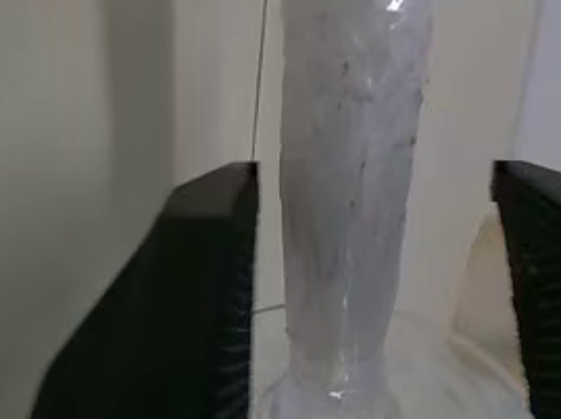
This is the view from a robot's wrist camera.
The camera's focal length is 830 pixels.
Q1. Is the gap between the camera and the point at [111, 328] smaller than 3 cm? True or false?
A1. False.

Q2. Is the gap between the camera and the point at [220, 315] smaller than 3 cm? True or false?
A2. False.

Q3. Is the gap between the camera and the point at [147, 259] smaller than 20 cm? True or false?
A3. True.

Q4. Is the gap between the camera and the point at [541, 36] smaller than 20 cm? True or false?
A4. False.

